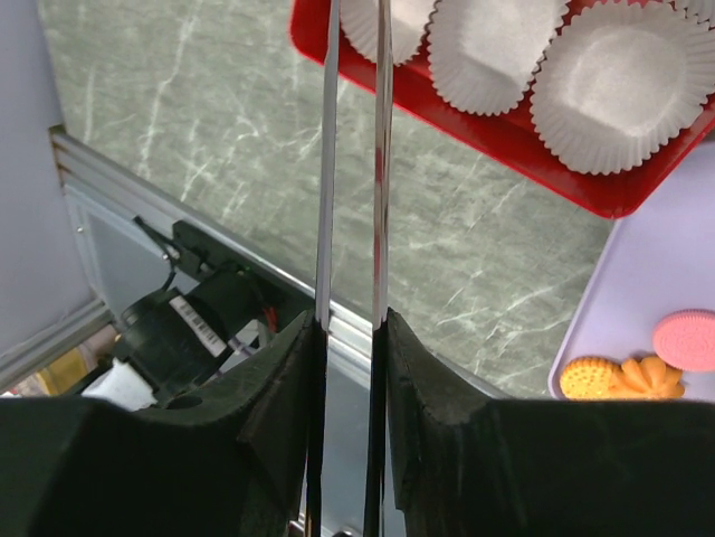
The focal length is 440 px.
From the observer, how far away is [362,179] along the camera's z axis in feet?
1.10

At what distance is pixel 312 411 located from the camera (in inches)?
5.09

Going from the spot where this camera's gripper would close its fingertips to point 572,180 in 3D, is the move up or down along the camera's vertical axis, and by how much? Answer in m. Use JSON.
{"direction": "up", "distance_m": 0.062}

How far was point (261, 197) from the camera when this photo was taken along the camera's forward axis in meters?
0.40

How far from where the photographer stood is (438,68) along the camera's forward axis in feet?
0.80

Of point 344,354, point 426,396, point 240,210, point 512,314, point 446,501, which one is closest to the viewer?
point 446,501

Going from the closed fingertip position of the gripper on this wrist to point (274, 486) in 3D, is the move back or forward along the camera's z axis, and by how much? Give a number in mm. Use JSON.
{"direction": "back", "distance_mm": 64}

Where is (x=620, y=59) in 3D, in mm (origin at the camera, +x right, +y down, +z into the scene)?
(129, -104, 219)

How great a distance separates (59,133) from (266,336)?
0.34m

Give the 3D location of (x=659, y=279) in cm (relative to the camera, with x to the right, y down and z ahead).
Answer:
(18.0, 0.8, 26.7)

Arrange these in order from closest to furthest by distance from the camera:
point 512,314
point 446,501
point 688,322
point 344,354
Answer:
point 446,501, point 688,322, point 512,314, point 344,354

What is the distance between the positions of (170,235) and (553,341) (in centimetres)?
40.8

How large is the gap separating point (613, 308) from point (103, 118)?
0.50 meters

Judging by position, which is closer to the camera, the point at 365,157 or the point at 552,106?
the point at 552,106

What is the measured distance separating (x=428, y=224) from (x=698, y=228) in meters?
0.17

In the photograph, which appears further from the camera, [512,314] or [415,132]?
[512,314]

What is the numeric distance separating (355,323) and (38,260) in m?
0.45

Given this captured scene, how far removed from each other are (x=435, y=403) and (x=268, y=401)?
0.03 meters

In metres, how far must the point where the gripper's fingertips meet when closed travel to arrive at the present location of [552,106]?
0.17

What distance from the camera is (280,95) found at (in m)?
0.33

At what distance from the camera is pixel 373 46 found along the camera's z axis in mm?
255

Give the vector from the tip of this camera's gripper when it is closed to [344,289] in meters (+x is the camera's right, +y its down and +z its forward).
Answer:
(-0.014, 0.003, 0.260)

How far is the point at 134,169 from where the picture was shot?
47.0cm

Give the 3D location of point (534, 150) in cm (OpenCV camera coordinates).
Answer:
(9.1, -6.3, 23.7)

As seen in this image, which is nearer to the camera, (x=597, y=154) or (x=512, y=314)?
(x=597, y=154)

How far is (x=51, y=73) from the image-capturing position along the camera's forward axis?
46.7 centimetres

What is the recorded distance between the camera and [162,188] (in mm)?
464
